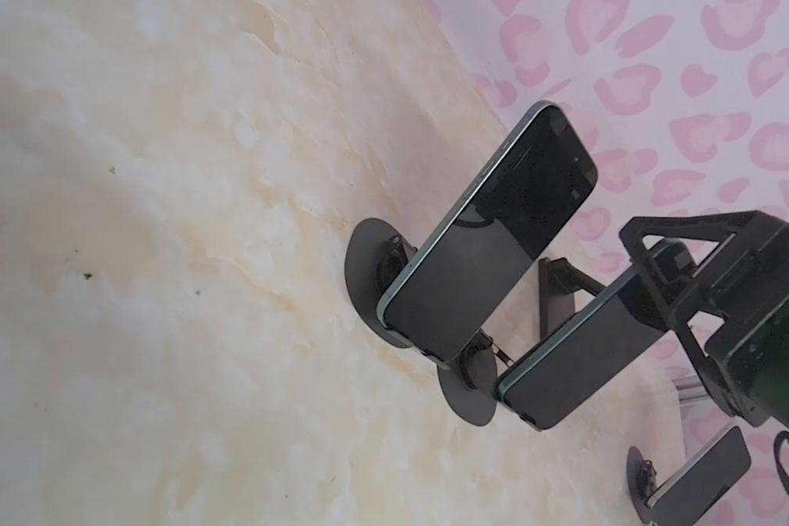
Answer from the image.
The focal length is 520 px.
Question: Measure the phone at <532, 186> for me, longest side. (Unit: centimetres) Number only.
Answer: 14.5

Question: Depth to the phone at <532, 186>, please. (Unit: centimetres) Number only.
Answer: 29.6

